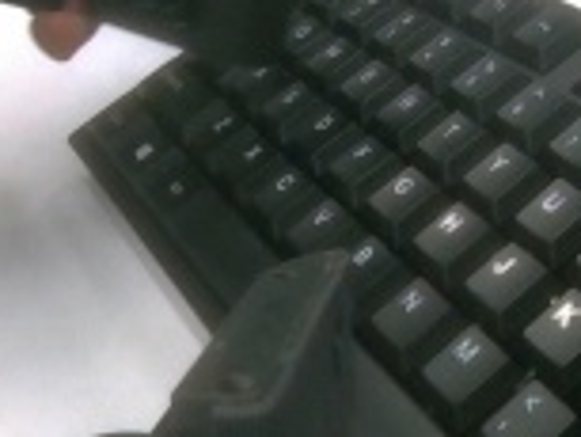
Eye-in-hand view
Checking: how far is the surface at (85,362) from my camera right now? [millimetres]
233 millimetres
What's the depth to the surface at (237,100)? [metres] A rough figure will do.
0.25 metres
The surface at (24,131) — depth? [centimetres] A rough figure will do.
32 centimetres
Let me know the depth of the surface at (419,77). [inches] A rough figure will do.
9 inches
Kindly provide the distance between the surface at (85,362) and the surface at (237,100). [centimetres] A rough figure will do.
8 centimetres
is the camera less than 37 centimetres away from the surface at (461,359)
Yep
